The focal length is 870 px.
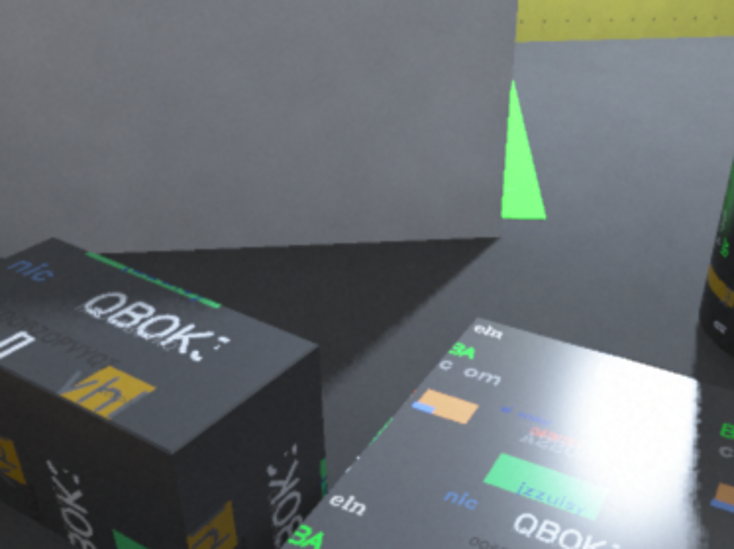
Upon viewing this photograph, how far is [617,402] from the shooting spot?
0.385m

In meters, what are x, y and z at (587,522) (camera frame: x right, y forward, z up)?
(0.085, 0.323, -0.096)

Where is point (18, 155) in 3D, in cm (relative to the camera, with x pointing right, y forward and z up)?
(-17.9, 49.7, 6.1)

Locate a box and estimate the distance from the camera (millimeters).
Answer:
(122, 414), 283 millimeters

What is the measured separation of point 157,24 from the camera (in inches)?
18.37

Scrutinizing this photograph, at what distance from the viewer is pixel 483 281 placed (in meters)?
0.498

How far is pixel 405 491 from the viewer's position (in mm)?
342

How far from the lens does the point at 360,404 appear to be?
15.92 inches

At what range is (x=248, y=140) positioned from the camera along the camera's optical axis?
0.500 m

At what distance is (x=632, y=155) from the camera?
657 mm

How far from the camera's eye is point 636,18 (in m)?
1.213
